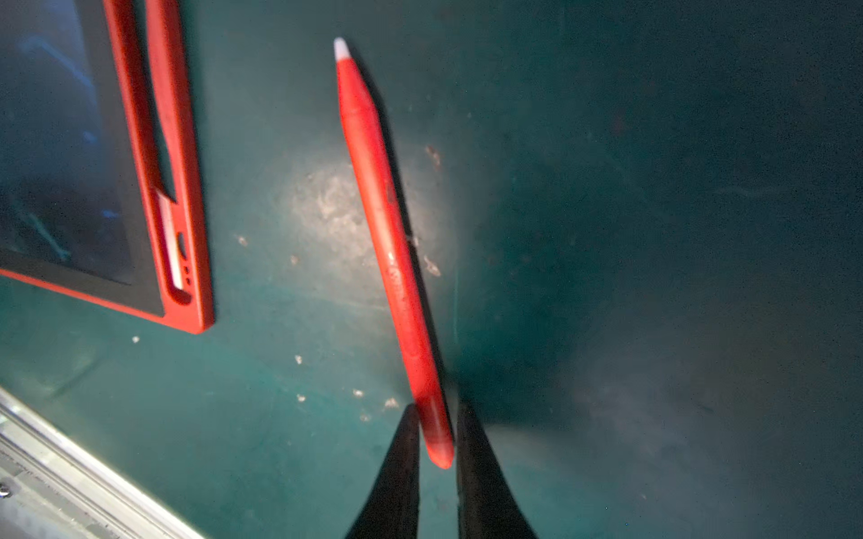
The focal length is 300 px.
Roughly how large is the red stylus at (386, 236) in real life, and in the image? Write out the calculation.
Actual size ≈ 11.1 cm
Endpoints: (341, 39), (440, 466)
Size in pixels = √((440 - 341)² + (466 - 39)²) = 438 px
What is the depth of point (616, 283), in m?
0.07
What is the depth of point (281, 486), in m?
0.13
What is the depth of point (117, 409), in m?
0.14
